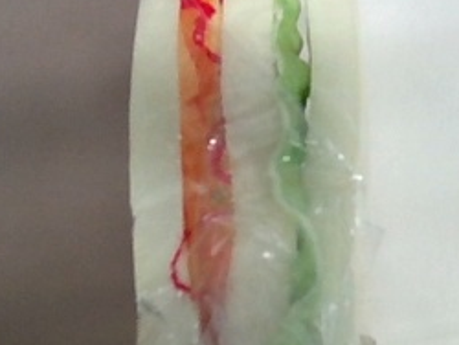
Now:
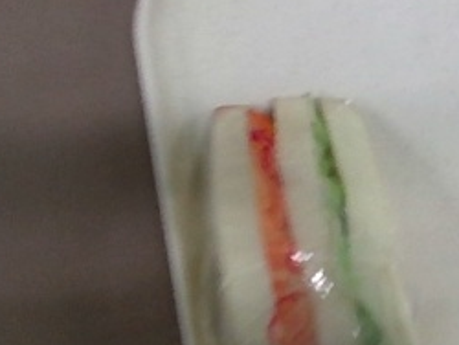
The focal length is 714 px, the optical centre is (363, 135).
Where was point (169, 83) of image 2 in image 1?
out of view
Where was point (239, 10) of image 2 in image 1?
out of view
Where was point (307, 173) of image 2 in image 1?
moved
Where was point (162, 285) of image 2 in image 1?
hidden
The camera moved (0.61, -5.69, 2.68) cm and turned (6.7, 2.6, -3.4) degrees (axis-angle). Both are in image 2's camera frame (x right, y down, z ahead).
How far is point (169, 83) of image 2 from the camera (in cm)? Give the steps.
Same point in image 1: out of view, so can't triangulate
Depth by eye ≈ 24.3 cm
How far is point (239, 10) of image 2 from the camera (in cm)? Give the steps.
Same point in image 1: out of view, so can't triangulate
Depth by eye ≈ 24.2 cm
